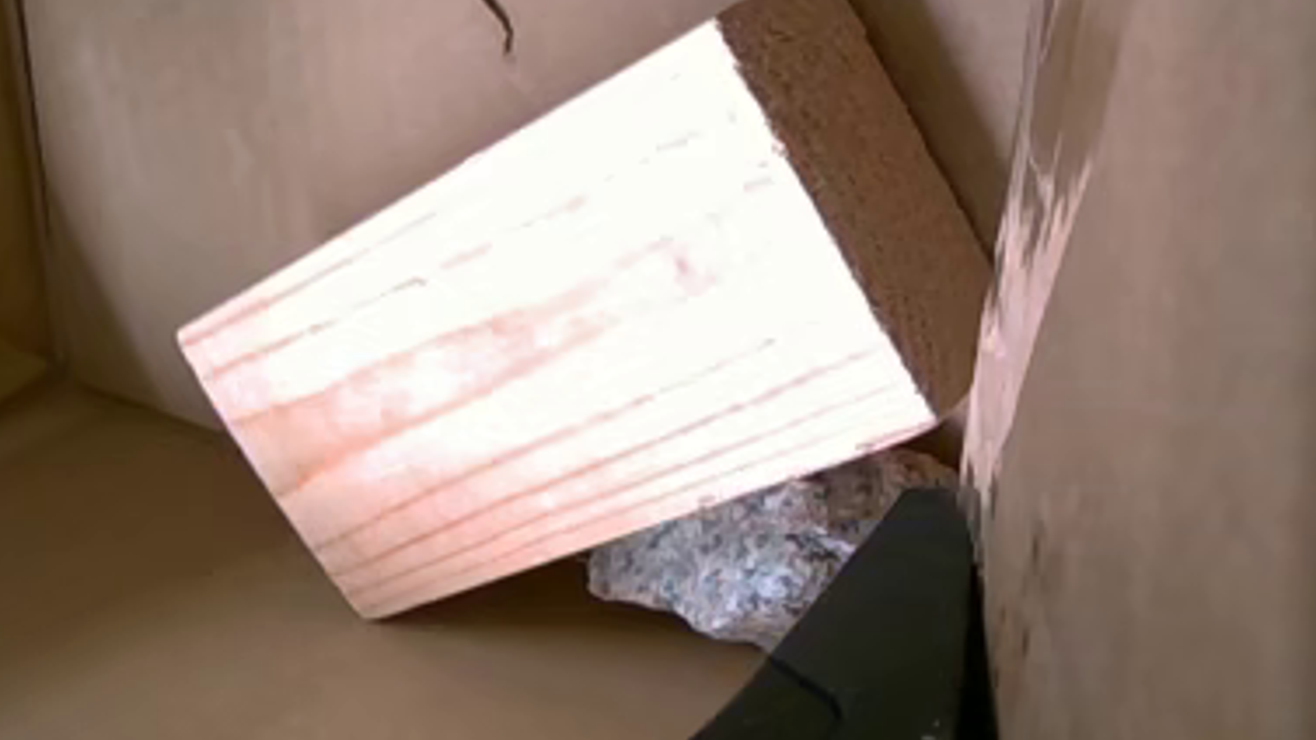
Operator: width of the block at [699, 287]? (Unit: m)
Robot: about 0.057 metres
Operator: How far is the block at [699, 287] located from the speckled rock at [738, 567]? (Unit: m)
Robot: about 0.054 metres
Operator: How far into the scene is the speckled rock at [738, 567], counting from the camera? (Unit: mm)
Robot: about 208 millimetres
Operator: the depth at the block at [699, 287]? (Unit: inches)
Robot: about 6.9 inches
